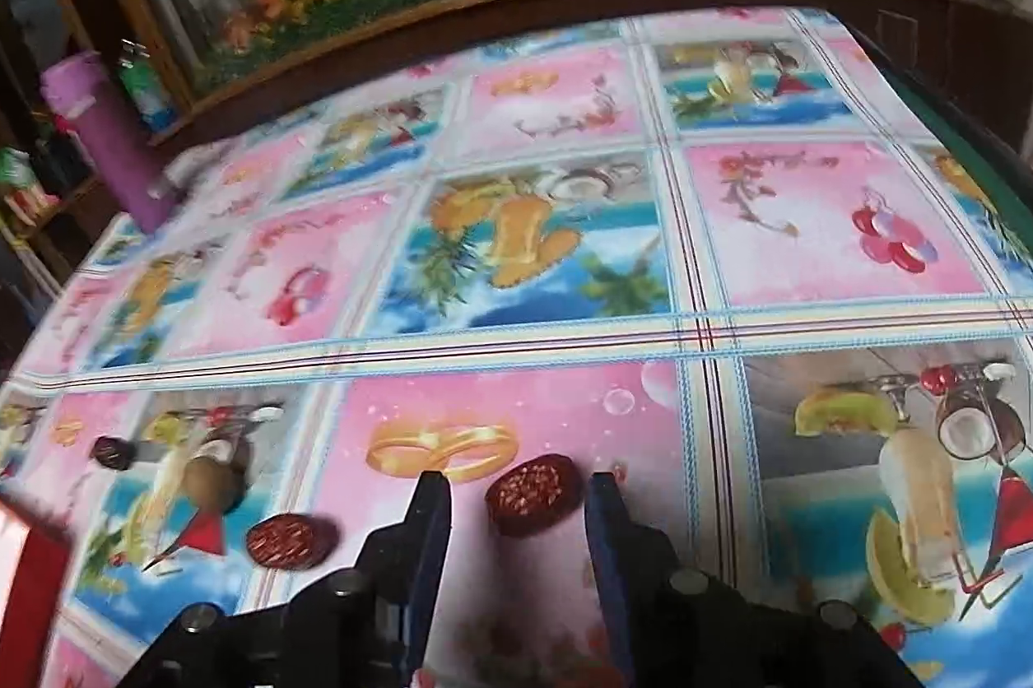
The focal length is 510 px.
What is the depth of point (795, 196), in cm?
20.5
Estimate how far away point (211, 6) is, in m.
0.94
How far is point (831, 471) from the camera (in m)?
0.12
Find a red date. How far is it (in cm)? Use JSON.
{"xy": [533, 489], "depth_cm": 14.0}
